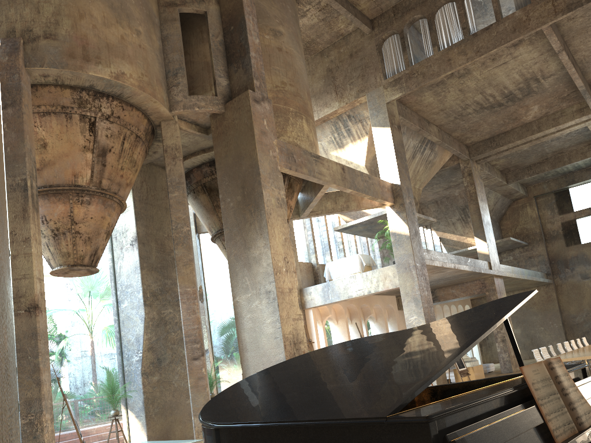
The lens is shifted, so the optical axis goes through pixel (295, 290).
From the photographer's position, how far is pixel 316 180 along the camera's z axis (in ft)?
39.4

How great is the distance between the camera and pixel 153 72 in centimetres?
893

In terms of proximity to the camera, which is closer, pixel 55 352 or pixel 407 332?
pixel 407 332

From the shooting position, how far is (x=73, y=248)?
876 cm

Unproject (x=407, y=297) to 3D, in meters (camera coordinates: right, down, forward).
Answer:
(3.22, 0.21, 14.60)

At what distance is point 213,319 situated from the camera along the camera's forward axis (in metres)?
51.8

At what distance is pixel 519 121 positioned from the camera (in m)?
19.3

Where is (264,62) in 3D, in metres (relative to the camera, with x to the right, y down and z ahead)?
(-0.73, -5.26, 11.69)

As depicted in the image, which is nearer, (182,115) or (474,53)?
(182,115)

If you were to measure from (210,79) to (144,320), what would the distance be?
558 cm

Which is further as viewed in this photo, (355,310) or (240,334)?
(355,310)

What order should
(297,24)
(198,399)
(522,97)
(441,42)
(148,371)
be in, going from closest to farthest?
(198,399)
(148,371)
(297,24)
(441,42)
(522,97)

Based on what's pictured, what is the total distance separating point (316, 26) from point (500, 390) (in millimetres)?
16395

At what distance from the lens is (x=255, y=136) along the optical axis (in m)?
9.06

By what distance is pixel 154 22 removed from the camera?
30.6 feet

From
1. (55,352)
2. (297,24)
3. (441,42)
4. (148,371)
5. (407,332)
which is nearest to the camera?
(407,332)

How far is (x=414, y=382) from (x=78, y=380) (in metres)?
45.6

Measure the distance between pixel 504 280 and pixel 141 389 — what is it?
17.1 m

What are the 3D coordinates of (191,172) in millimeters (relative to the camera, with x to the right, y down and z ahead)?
(-2448, -2787, 11986)

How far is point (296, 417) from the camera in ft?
4.80

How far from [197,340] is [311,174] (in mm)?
5012

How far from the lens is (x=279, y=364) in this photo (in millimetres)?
2401

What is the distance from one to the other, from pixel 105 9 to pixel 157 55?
1146 millimetres
